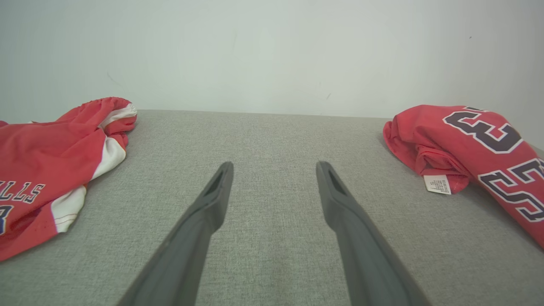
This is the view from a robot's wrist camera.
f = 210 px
In three-dimensional space, how far apart are the point at <289, 258> and the point at <158, 111> in mm? Answer in a sentence. The distance separating the point at <289, 258> and the point at <158, 111> is roughly 401 mm.
what depth is the point at <158, 111> at
(in mm) Answer in a sentence. The camera is separated from the point at <158, 111> by 422 mm.
Would you say the point at <289, 258> is behind the point at <83, 152>, depth-wise, from the camera's view? Return a boolean. False
I want to know how far the point at <281, 282> is from the camera. (in mm) Answer in a sentence. The camera is separated from the point at <281, 282> by 159 mm.
What distance separates the point at <327, 253> from the point at <83, 152> in mm? Reply in plain English. Straight-line distance, the point at <327, 253> to the point at <83, 152>: 285 mm.
Guess how far the point at <103, 264> is from the lens. (in mm) Answer in a sentence. The depth of the point at <103, 264> is 157 mm.
